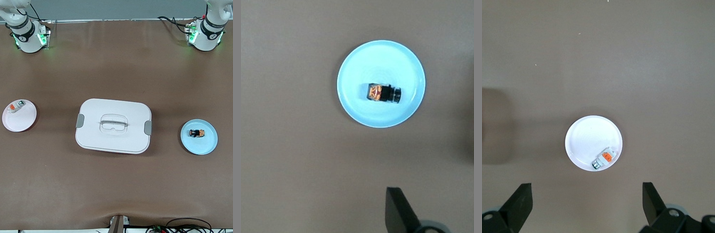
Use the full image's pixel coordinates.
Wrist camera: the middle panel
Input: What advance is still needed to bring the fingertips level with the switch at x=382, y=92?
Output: 409 millimetres from the fingertips.
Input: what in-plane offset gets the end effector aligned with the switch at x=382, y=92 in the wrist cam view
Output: Correction is 135 millimetres to the right and 38 millimetres up.
